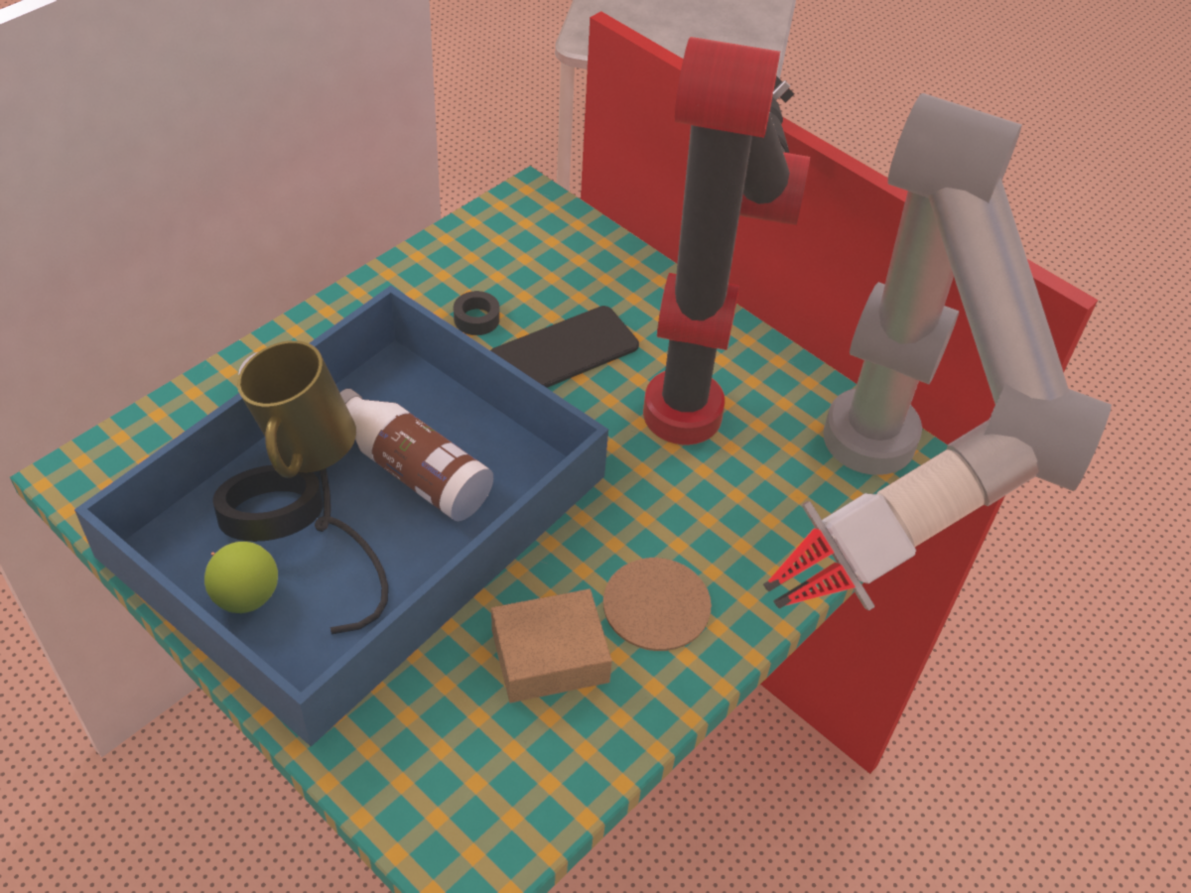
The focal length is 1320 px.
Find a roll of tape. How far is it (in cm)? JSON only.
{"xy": [478, 322], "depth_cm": 145.0}
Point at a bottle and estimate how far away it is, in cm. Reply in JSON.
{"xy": [419, 456], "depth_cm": 127.4}
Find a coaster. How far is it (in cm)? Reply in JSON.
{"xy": [657, 604], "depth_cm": 124.5}
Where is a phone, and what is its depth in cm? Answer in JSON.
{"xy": [570, 346], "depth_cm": 144.9}
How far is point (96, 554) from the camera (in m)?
1.240
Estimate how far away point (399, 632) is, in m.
1.158
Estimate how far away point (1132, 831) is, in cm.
206.3
